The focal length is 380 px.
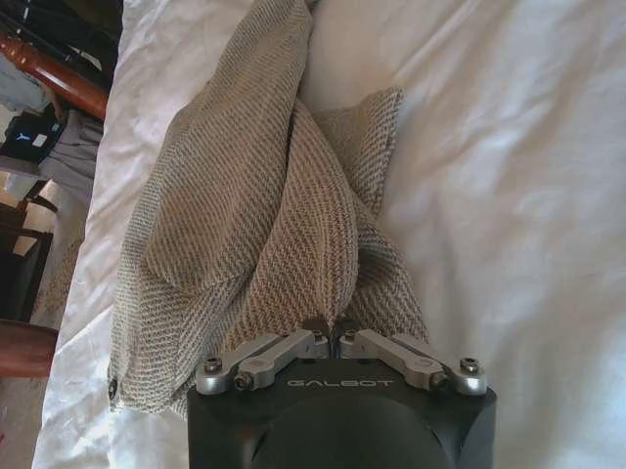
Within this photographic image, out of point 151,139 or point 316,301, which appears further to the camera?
point 151,139

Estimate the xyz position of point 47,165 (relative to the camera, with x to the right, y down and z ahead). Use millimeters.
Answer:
(-1735, -479, 2522)

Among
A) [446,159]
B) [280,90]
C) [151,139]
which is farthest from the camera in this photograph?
[151,139]

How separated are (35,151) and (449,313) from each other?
302.9 cm

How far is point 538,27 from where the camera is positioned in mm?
266

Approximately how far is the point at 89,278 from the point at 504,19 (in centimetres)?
63.4

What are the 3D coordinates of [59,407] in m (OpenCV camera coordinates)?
(-0.344, 0.236, 0.523)

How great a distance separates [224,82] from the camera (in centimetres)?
46.8

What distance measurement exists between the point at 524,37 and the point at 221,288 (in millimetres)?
289

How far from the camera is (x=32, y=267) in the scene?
10.340ft

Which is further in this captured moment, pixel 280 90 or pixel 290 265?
pixel 280 90

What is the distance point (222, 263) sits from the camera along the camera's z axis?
30.2cm

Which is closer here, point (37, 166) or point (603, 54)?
point (603, 54)

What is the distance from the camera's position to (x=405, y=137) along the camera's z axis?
31.1 centimetres

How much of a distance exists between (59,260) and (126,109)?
271.0 centimetres

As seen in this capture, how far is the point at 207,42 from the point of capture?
64.7 cm

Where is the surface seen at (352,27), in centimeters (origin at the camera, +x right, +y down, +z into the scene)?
(4.7, -22.5, 40.7)

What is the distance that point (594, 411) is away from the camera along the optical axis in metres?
0.184

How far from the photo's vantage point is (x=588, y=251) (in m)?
0.203

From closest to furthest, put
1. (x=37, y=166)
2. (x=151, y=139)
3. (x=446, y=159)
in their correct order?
(x=446, y=159)
(x=151, y=139)
(x=37, y=166)

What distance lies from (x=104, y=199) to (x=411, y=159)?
621 mm

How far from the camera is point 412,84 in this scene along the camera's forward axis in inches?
12.82
